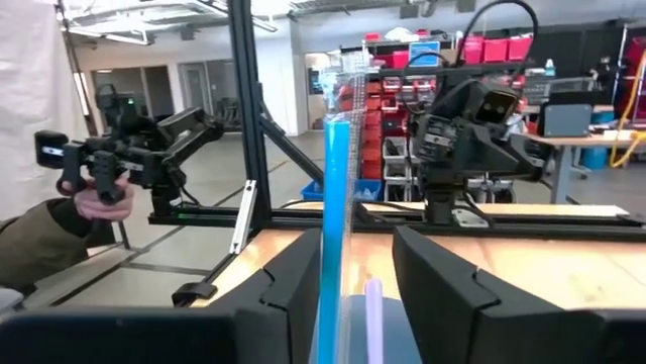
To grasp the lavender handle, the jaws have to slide right.
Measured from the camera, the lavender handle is 33.2 cm away.
